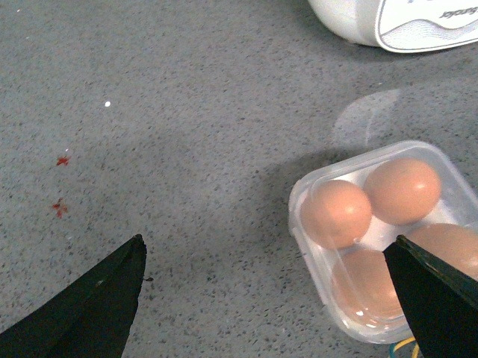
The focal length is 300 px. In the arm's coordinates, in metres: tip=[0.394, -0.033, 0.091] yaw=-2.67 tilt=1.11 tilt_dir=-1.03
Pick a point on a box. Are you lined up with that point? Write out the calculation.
Box: at (309, 245)
Going straight down, the gripper lands at: (272, 310)
Offset right in the picture ≈ 0.024 m
Offset up in the picture ≈ 0.030 m
Picture right, in the arm's axes = (cos(yaw), sin(yaw)) = (cos(-2.67), sin(-2.67)) = (-0.891, -0.454)
Picture up, in the arm's axes = (-sin(yaw), cos(yaw)) = (0.454, -0.891)
Move = offset right · picture right + offset up · picture up = 0.024 · (-0.891, -0.454) + 0.030 · (0.454, -0.891) = (-0.008, -0.038) m
Goal = tip + move = (0.394, -0.033) + (-0.008, -0.038) = (0.386, -0.071) m
Distance to move = √((-0.008)² + (-0.038)²) = 0.039 m
Lined up (within 0.02 m)? 0.039 ≥ 0.02, so no
